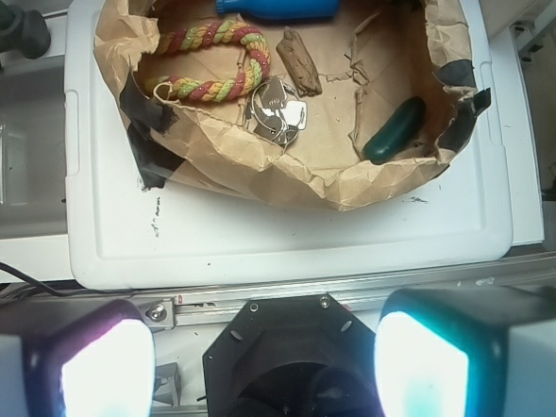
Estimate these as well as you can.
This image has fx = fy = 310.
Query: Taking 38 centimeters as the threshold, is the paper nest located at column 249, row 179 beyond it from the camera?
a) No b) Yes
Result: a) No
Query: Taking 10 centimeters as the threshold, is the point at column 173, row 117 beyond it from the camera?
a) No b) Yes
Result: b) Yes
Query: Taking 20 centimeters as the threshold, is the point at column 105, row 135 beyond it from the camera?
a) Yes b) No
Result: a) Yes
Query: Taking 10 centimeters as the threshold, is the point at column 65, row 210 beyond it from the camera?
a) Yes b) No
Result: a) Yes
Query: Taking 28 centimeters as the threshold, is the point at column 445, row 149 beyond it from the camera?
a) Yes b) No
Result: b) No
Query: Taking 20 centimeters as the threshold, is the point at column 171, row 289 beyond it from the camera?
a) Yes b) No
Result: a) Yes
